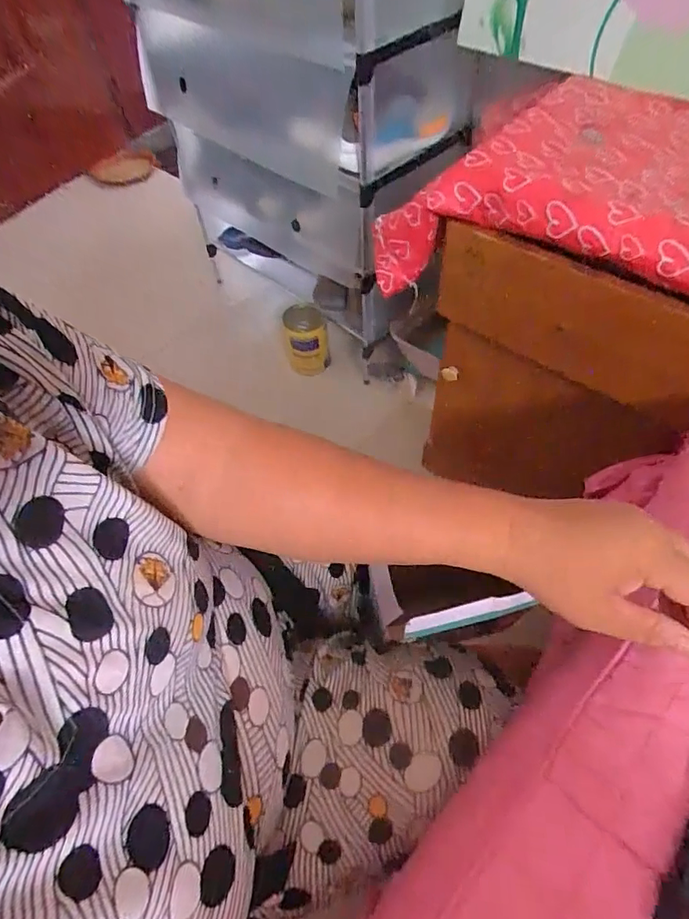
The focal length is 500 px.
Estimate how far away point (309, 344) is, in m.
1.148
